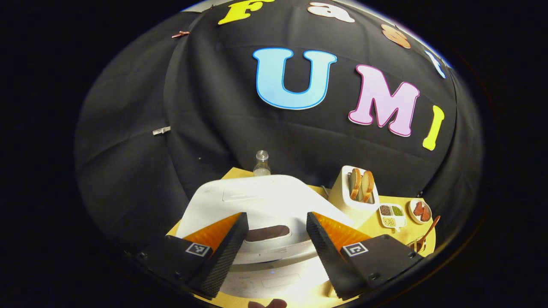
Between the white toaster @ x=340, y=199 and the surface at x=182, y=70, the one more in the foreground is the white toaster @ x=340, y=199.
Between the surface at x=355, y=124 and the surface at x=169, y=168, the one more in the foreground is the surface at x=355, y=124.
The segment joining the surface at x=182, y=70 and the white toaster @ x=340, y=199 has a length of 92.1 cm.
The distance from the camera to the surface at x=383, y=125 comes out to 43.7 cm.
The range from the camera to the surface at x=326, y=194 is 53.1 cm.
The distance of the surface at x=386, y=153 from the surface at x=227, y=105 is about 77.2 cm.
